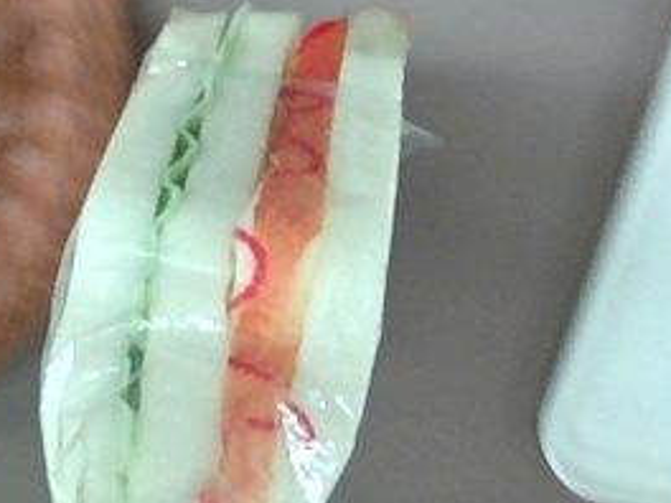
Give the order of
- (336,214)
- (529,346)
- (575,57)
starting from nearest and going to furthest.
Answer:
(336,214)
(575,57)
(529,346)

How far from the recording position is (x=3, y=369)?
40.2 centimetres

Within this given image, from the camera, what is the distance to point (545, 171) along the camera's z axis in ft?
1.22

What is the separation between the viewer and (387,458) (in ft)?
1.37

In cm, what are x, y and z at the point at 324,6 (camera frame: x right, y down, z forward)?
(-0.5, -8.6, 35.0)

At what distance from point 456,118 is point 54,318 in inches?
9.63

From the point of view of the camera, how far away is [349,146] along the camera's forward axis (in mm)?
159

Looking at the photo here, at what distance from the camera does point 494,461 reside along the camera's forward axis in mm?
417

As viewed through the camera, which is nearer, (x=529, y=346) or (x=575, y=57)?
(x=575, y=57)

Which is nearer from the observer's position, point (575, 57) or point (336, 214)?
point (336, 214)

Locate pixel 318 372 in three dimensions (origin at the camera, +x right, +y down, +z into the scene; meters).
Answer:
(-0.003, 0.017, 0.139)

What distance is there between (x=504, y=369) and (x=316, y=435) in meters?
0.28

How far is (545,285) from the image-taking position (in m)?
0.39

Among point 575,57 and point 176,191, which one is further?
point 575,57

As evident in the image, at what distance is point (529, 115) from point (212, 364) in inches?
10.01

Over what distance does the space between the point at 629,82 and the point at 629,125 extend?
0.02m

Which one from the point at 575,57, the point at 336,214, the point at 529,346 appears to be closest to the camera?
the point at 336,214

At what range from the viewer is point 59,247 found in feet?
1.05

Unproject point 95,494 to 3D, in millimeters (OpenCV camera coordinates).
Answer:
(-32, 32, 127)

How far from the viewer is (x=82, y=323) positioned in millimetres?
138

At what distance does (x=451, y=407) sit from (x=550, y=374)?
0.137 ft

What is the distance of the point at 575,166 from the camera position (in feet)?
1.22
